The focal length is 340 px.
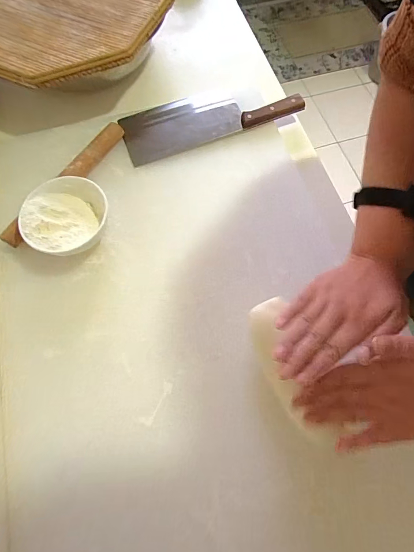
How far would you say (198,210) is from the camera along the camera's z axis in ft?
1.750

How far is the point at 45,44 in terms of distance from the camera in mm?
511

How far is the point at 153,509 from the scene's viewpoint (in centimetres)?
44.4

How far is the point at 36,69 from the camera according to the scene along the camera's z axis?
495mm

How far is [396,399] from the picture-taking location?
35.2 cm

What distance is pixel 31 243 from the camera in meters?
0.460

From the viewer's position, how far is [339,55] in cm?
159.1

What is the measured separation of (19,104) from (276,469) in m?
0.765

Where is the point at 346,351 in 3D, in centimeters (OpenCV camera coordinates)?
(14.0, 7.2, 35.1)

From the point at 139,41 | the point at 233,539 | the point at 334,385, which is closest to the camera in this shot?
the point at 334,385

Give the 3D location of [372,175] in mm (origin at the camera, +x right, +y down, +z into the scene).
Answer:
(188, -114, 363)

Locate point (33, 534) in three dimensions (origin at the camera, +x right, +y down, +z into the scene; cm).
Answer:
(-18.6, 27.5, 44.3)

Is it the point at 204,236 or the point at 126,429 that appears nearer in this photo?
the point at 126,429

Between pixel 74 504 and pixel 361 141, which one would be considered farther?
pixel 361 141

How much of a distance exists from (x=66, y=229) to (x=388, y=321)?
0.415 metres

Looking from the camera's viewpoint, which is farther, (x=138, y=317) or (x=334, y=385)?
(x=138, y=317)

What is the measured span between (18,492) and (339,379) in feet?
1.262

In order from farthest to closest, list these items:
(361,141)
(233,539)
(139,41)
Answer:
(361,141) → (139,41) → (233,539)

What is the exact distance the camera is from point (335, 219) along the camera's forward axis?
509mm

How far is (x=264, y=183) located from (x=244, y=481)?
15.81 inches

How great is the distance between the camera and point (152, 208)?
0.535 metres

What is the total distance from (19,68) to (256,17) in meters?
1.664

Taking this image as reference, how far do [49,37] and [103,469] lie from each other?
2.037 ft
